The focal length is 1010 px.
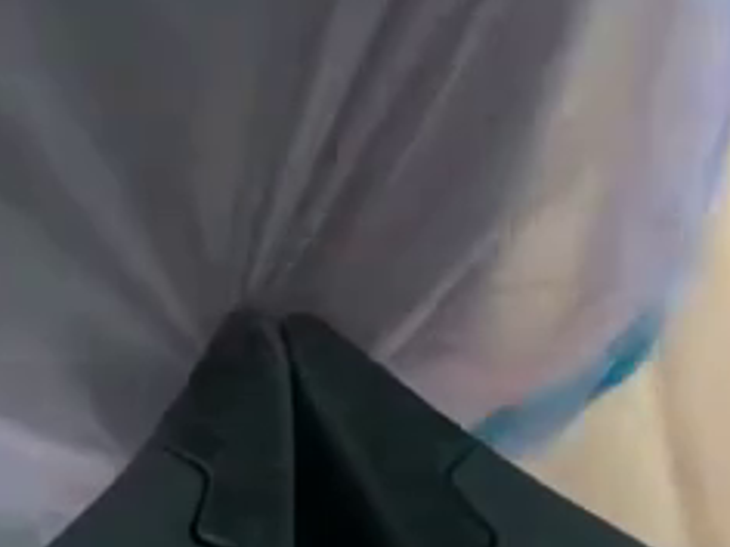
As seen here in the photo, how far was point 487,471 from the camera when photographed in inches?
2.85

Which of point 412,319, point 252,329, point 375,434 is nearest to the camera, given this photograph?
point 375,434

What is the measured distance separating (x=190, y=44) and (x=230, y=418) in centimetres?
4.5

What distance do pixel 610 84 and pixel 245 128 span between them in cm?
4.4

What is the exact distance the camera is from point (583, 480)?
31.5 centimetres

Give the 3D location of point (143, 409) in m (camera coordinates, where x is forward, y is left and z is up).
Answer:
(0.120, 0.027, -0.016)

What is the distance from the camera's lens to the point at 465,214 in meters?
0.12

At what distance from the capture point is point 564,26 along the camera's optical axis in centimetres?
11.4

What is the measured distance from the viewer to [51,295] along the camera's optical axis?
0.12 meters

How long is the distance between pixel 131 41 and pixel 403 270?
4.1 cm

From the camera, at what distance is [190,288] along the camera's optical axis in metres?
0.11

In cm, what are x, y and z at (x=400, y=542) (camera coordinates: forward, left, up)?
(6.5, -0.2, -1.6)

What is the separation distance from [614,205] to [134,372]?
0.06 meters

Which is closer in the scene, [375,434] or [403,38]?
[375,434]

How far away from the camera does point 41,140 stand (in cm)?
10.6

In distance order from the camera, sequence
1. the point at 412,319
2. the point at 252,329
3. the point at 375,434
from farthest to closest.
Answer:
the point at 412,319 → the point at 252,329 → the point at 375,434

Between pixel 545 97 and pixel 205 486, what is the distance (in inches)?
2.71

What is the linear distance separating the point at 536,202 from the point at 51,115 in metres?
0.06

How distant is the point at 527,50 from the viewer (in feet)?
0.37

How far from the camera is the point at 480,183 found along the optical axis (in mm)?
119

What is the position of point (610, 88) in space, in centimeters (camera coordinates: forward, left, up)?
(12.2, -2.8, 2.2)

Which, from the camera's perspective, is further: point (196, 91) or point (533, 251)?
point (533, 251)
